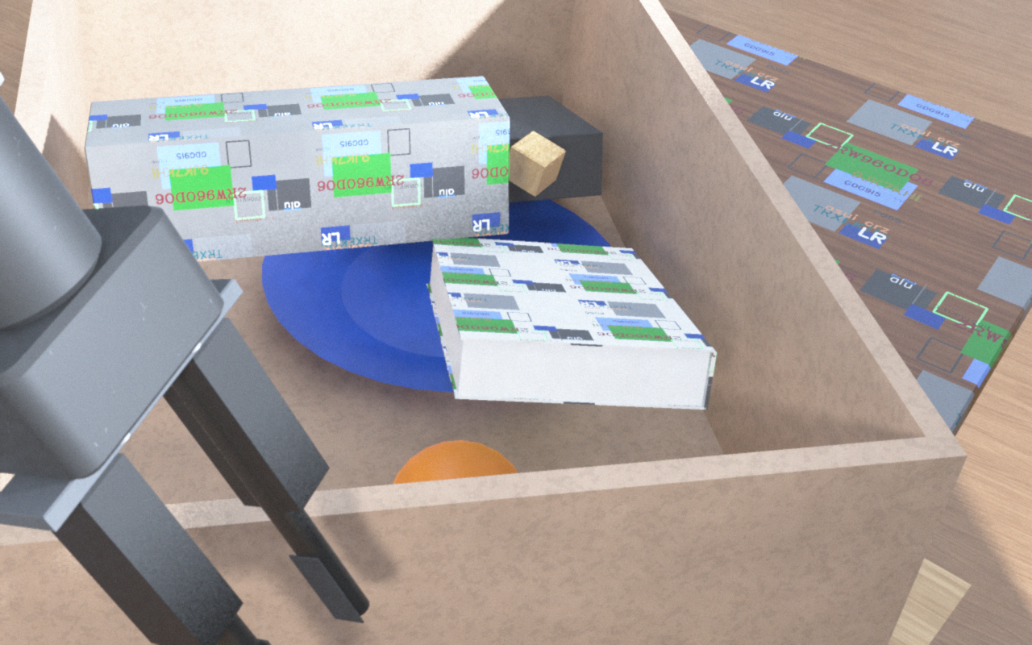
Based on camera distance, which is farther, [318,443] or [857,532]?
[318,443]

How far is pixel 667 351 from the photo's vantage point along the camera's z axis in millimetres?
594

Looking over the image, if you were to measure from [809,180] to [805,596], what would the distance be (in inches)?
20.87

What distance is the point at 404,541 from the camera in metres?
0.504

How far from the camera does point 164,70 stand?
3.254ft

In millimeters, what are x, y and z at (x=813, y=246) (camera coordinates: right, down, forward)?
(151, -39, 660)

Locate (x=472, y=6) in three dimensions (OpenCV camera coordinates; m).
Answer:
(-0.034, -0.245, 1.013)

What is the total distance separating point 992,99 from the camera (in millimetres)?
2785

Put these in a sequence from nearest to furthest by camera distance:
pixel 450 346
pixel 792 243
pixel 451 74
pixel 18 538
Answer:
pixel 18 538 → pixel 450 346 → pixel 792 243 → pixel 451 74

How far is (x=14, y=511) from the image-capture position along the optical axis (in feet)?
1.090

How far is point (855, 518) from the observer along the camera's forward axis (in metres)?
0.556

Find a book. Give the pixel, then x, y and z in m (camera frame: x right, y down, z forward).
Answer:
[563,326], at (0.022, 0.002, 0.605)

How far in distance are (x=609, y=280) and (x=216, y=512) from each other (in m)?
0.276

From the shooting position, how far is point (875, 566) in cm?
58.1

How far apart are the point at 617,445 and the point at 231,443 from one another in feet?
1.354

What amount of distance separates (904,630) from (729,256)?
226 millimetres

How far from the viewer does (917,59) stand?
2909 mm

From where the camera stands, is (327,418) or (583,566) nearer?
(583,566)

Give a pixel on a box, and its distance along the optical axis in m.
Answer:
(309, 164), 0.693 m
